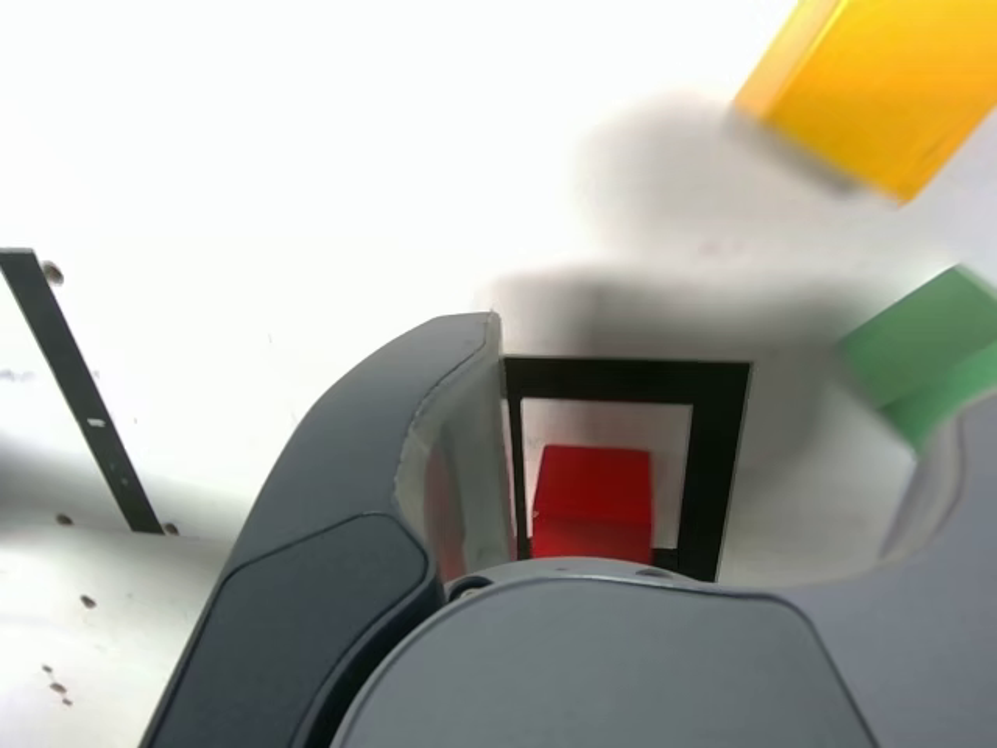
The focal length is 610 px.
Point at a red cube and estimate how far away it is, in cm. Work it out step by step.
Pixel: (592, 501)
Edge pixels: (533, 500), (653, 505)
Size in the image = √((653 - 533)² + (505 - 500)²) = 120 px
Physical size ≈ 4.0 cm
Distance from the camera = focal length × physical size / size in the image = 610 × 4.0 / 120 = 20.3 cm
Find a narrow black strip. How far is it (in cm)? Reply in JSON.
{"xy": [70, 390], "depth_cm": 26.8}
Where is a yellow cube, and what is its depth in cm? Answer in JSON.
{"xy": [874, 80], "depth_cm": 12.9}
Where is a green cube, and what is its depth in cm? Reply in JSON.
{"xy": [926, 357], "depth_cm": 16.2}
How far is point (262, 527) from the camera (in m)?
0.07
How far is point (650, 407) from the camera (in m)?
0.22
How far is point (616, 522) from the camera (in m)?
0.20
